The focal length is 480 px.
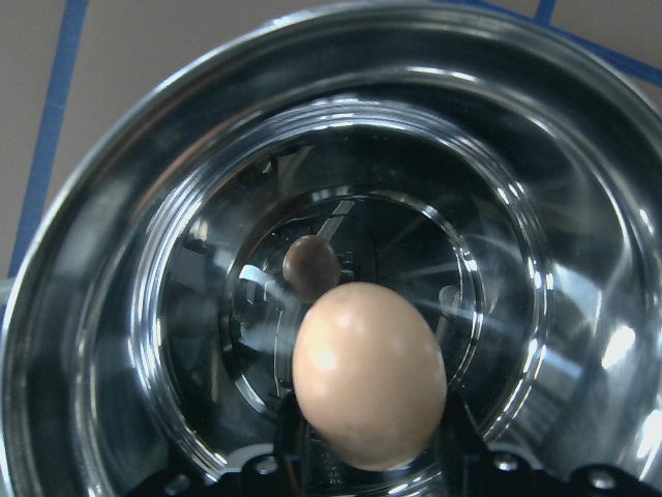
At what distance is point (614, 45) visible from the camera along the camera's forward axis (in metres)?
0.294

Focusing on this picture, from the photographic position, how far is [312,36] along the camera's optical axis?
0.142 metres

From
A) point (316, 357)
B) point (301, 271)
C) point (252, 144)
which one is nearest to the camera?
point (316, 357)

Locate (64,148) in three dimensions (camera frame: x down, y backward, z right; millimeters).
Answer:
(-52, -252, -143)

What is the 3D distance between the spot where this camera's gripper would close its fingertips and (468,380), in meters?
0.107

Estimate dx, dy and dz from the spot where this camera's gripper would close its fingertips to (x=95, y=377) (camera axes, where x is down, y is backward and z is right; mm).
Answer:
(-13, -8, -96)

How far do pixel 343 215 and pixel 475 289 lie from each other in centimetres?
8.1

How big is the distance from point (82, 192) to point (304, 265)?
0.393ft

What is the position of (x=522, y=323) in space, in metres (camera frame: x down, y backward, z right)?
(0.039, -0.243, 0.095)

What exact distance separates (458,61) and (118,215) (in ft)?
0.400

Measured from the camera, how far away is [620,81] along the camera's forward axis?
15.0cm

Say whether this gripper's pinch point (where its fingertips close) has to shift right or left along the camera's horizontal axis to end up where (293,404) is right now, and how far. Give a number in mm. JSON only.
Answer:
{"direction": "left", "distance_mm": 25}

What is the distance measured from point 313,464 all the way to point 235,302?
83 millimetres

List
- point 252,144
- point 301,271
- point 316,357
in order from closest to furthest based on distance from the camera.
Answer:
point 316,357
point 252,144
point 301,271

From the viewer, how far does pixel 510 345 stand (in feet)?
0.806

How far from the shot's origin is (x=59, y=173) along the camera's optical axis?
253mm

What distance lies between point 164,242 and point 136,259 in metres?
0.016

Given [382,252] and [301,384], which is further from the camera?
[382,252]

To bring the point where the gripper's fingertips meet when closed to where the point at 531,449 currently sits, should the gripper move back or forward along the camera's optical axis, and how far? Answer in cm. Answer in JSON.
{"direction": "forward", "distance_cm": 6.2}

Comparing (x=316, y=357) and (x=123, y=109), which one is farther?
(x=123, y=109)

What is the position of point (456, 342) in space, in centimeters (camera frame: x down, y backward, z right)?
(5.1, -25.7, 6.5)

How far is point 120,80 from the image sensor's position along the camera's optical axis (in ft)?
0.825

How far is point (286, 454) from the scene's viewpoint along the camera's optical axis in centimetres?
11.9

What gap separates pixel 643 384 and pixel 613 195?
0.260 feet

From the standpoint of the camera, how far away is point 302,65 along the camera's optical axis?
0.496 feet

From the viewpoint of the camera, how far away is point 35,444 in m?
0.141
